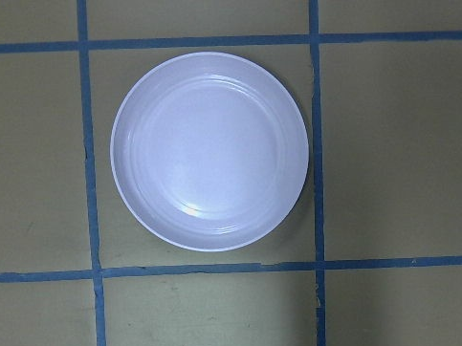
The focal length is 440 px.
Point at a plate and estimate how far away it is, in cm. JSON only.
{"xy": [209, 143], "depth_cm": 47.0}
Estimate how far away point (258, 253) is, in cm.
48.4
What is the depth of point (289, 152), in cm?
46.3
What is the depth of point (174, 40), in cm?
46.6
